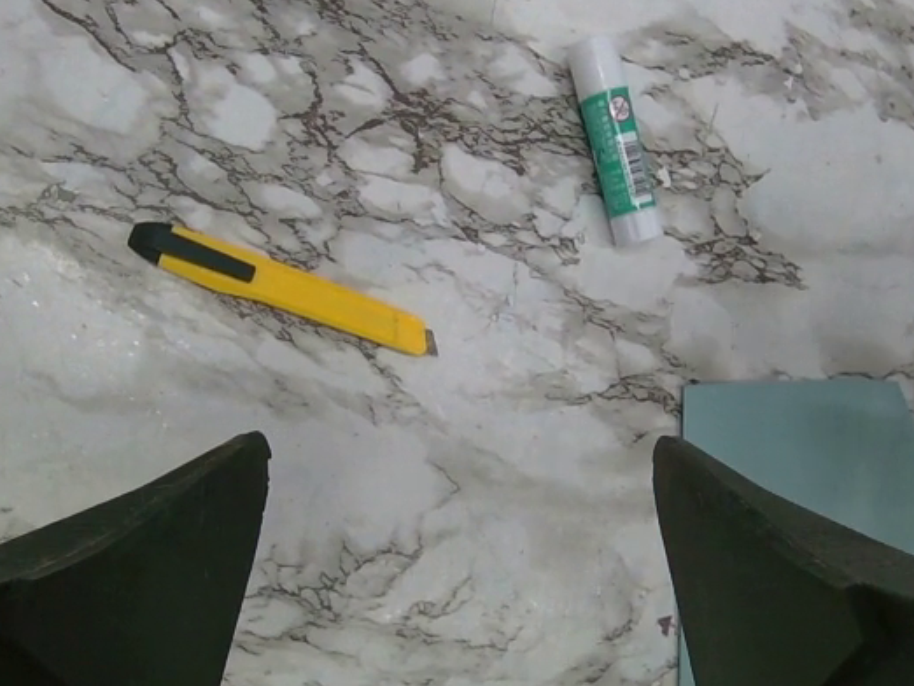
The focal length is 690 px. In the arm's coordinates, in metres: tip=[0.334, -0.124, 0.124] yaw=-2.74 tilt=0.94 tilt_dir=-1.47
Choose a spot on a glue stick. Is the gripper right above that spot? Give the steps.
Glue stick: at (596, 63)
Where the gripper would land: (356, 419)
Error right in the image ~ 0.089 m
Error up in the image ~ 0.138 m
Image right, in the arm's axes = (cos(yaw), sin(yaw)) = (cos(-2.74), sin(-2.74)) = (-0.920, -0.391)
Image up, in the arm's axes = (-sin(yaw), cos(yaw)) = (0.391, -0.920)
Move = error right * image right + error up * image up = 0.089 * (-0.920, -0.391) + 0.138 * (0.391, -0.920) = (-0.028, -0.162) m
Target = tip + move = (0.334, -0.124) + (-0.028, -0.162) = (0.306, -0.286) m
Length of the move = sqrt((-0.028)**2 + (-0.162)**2) = 0.164 m
Lined up (within 0.02 m)? 0.164 >= 0.02, so no
